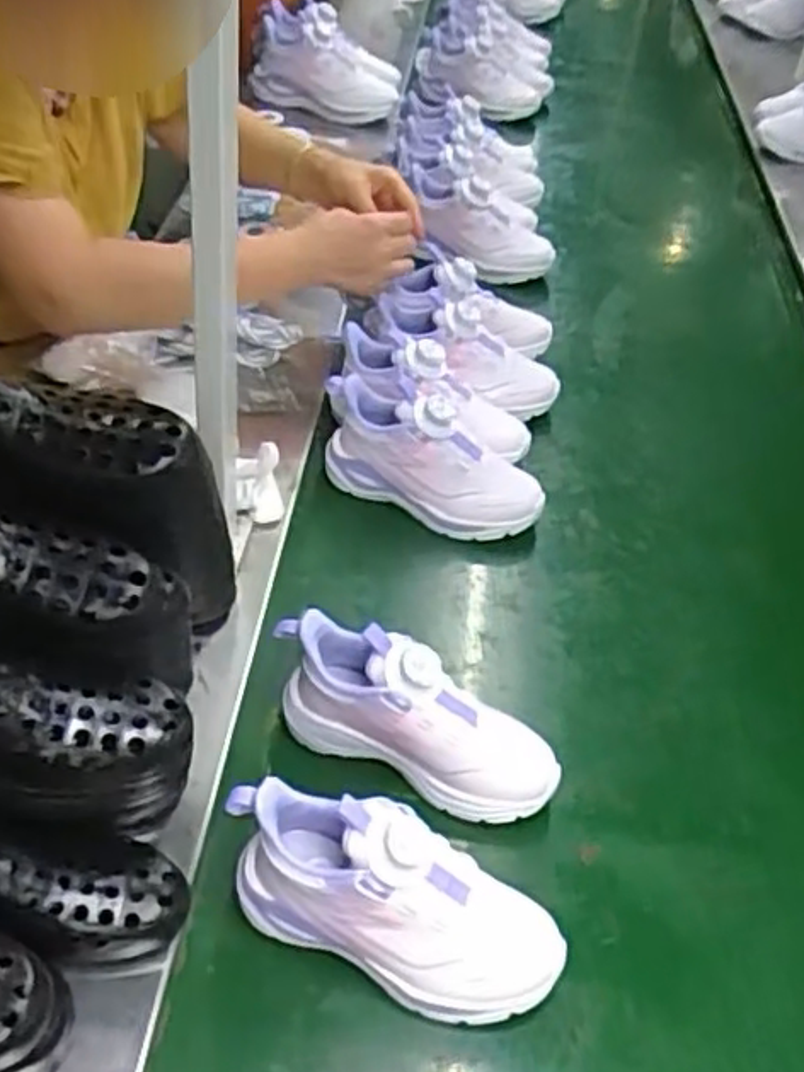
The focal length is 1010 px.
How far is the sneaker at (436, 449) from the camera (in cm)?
90.5
